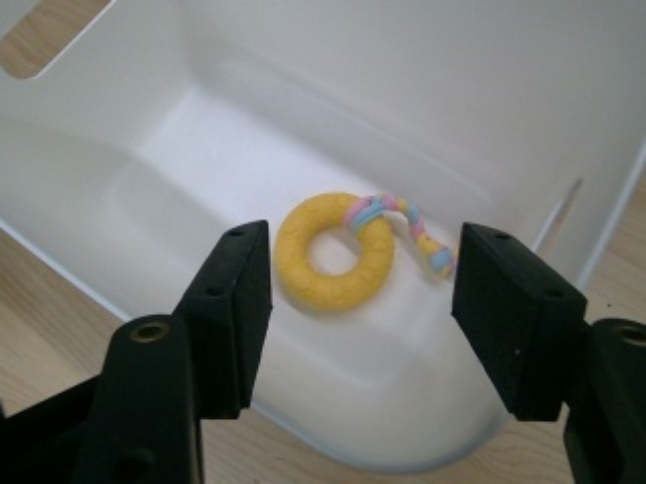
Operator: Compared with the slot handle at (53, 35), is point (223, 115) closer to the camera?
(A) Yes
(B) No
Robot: A
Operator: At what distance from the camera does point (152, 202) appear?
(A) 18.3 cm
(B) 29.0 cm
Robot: B
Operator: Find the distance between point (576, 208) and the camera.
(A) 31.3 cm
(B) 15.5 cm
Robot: B
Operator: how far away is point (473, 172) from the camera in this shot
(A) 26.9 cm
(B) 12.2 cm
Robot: A
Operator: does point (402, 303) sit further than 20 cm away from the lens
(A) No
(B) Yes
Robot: B
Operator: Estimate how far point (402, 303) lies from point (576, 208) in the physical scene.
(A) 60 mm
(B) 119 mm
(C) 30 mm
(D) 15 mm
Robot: B
